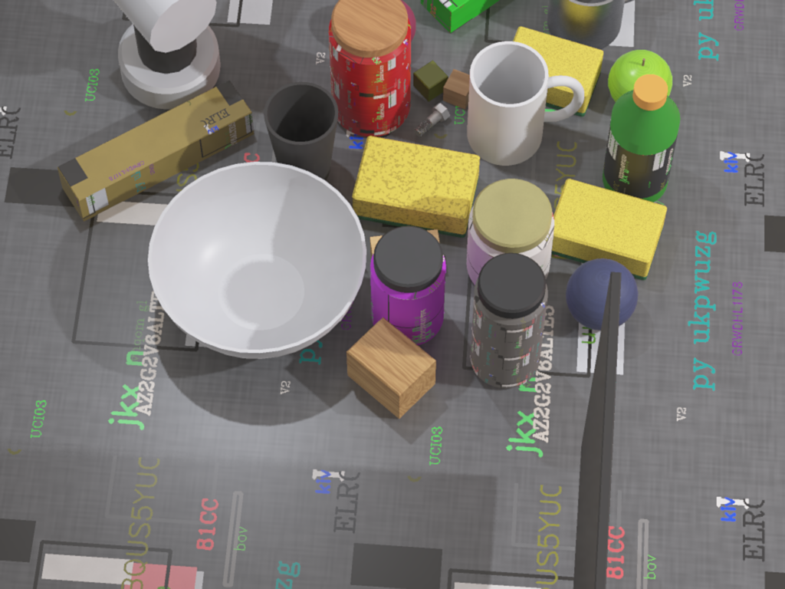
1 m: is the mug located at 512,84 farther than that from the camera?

yes

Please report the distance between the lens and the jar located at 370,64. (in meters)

2.11 m

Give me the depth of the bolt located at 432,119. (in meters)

2.22 m

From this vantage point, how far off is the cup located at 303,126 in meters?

2.19 m

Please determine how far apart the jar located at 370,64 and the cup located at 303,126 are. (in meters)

0.11 m

